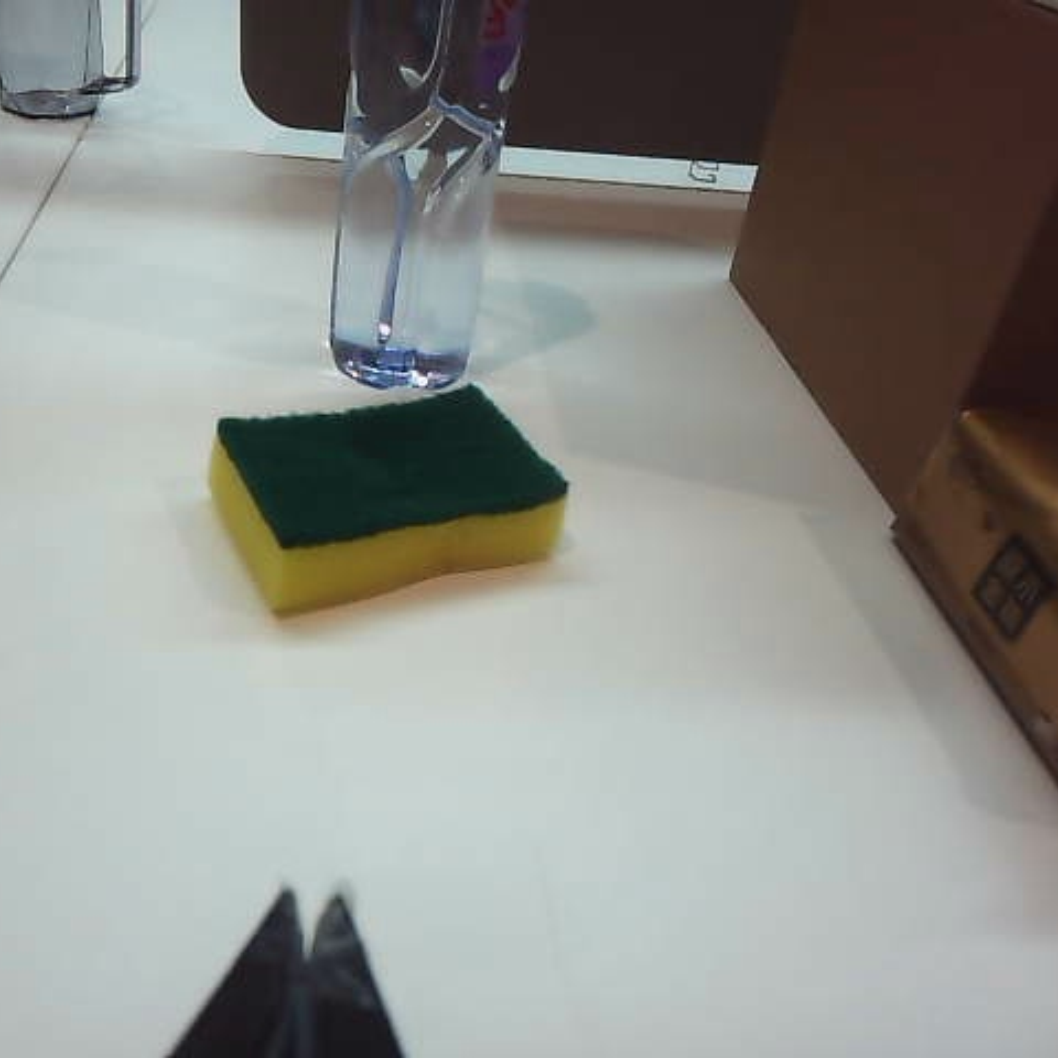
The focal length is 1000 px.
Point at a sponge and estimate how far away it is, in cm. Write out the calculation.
Location: (366, 501)
Edge pixels: (223, 520), (558, 475)
Span in pixels = √((558 − 223)² + (520 − 475)²) = 338 px
Actual span ≈ 11.3 cm
Distance = focal length × actual span ÷ span in pixels = 1000 × 11.3 ÷ 338 = 33.4 cm
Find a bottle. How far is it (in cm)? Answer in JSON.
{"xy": [435, 65], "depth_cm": 35.4}
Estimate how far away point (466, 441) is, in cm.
35.1
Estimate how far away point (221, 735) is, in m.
0.271
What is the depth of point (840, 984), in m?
0.232
